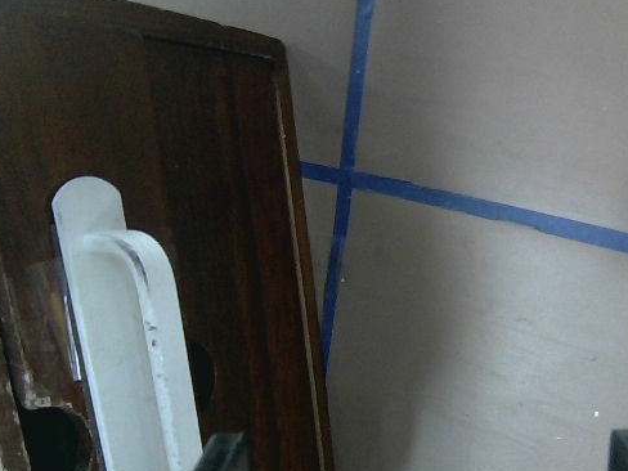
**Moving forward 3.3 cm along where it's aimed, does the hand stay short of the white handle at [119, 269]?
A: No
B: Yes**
B

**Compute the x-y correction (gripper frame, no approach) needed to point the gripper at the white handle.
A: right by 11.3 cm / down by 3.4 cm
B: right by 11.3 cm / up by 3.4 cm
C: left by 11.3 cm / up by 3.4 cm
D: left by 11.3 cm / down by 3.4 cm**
C

